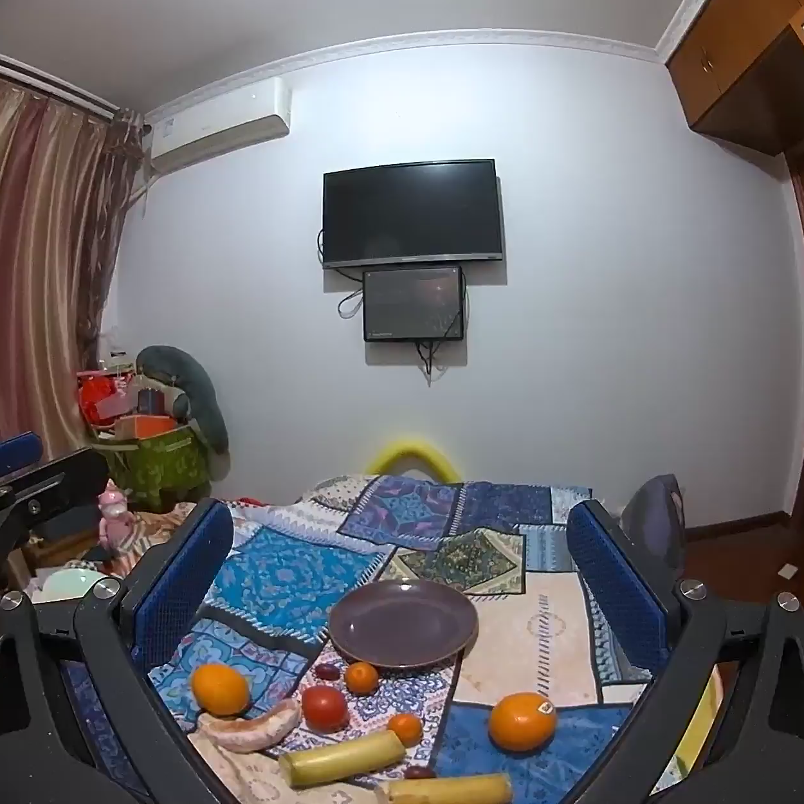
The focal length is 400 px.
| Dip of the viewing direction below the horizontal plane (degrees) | 10 |
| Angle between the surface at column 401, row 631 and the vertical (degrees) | 87 |
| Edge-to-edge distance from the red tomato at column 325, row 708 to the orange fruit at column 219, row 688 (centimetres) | 6.1 |
